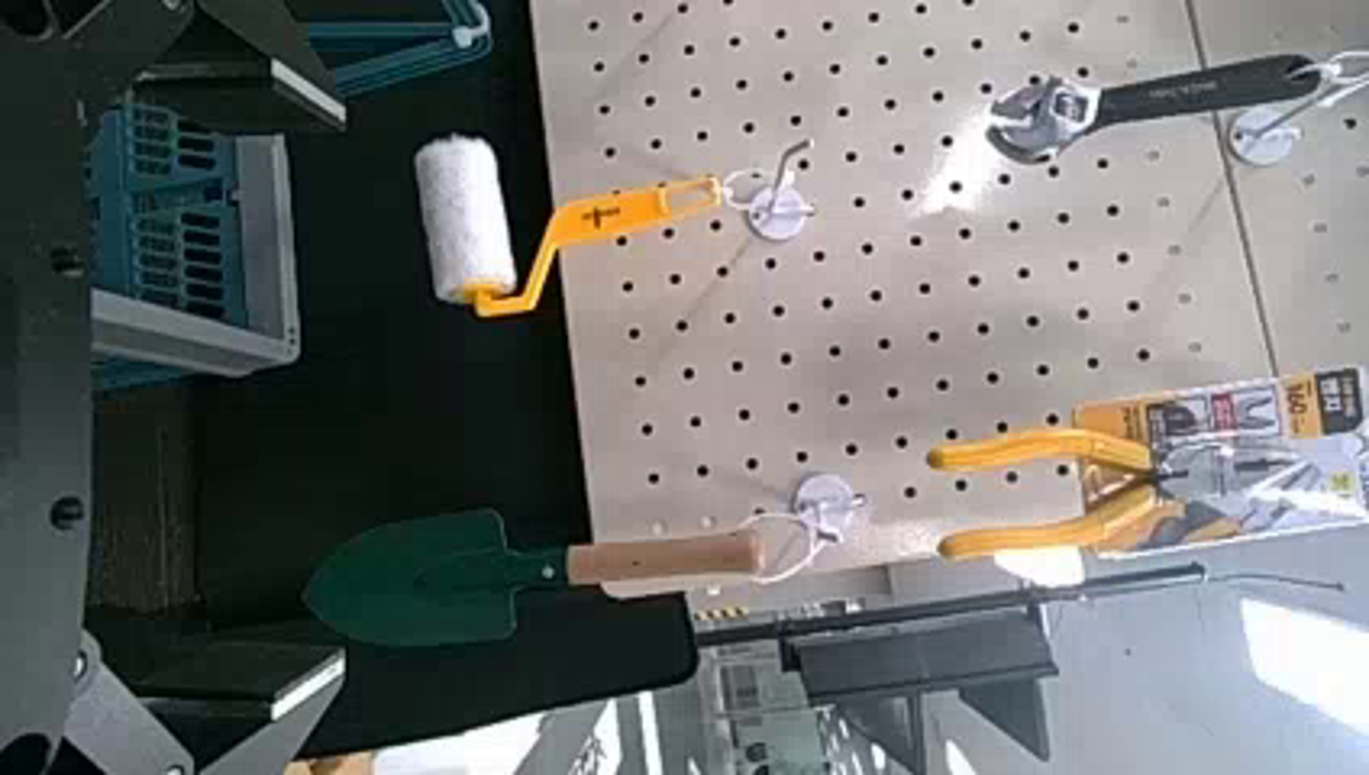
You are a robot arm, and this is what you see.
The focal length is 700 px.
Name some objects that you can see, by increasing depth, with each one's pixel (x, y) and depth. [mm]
1. yellow handled pliers: [1134, 498], 309 mm
2. green garden trowel: [440, 579], 326 mm
3. blue plastic basket: [163, 188], 336 mm
4. paint roller: [466, 224], 359 mm
5. white hook: [824, 511], 397 mm
6. white hook: [1264, 137], 400 mm
7. white pegboard: [941, 285], 408 mm

